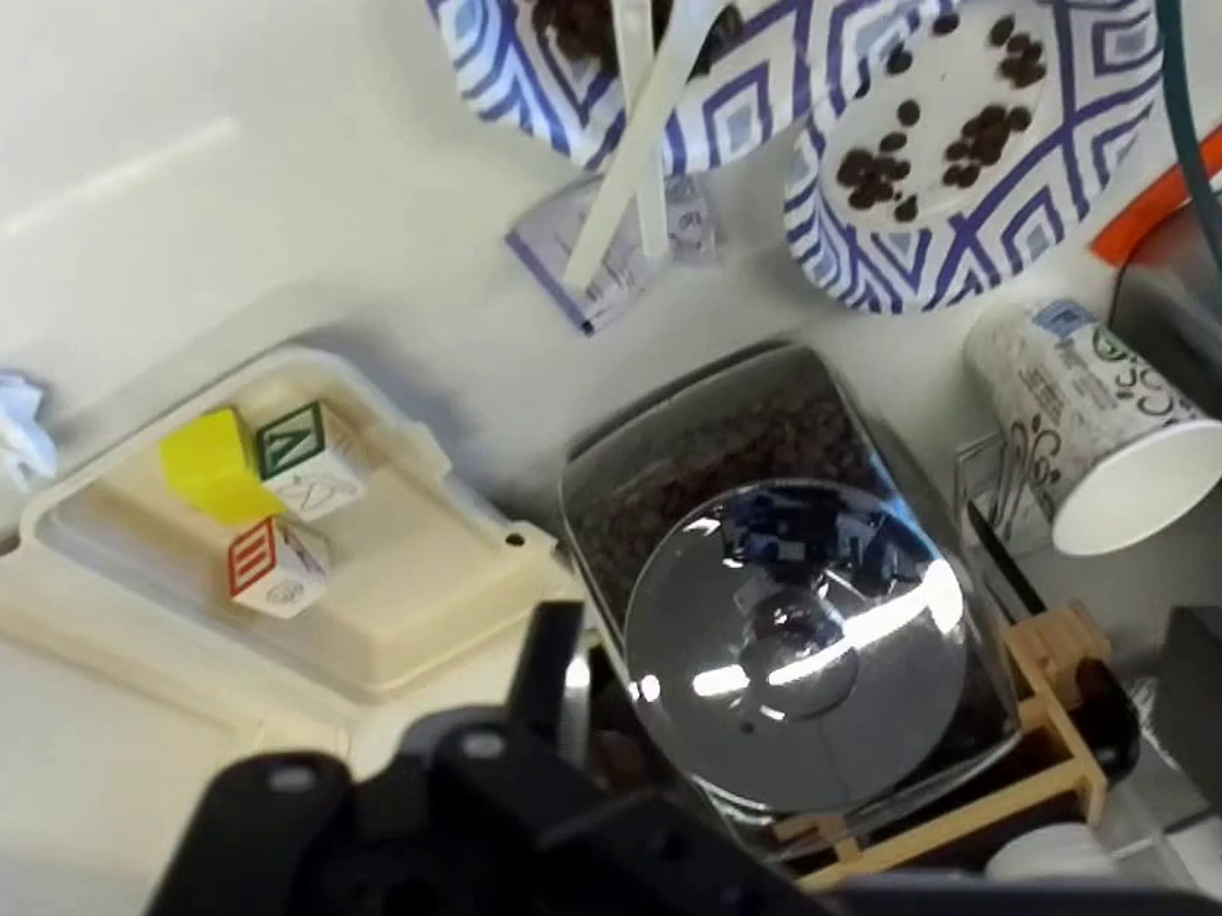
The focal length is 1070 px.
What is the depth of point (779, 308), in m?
0.475
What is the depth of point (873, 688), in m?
0.429
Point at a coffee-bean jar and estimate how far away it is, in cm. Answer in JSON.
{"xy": [784, 612], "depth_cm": 42.5}
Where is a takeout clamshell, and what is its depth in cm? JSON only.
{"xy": [412, 574], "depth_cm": 53.3}
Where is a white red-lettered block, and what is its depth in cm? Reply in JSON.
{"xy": [280, 567], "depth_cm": 45.4}
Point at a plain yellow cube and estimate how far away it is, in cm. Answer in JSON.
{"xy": [219, 466], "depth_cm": 41.6}
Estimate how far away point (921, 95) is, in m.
0.406
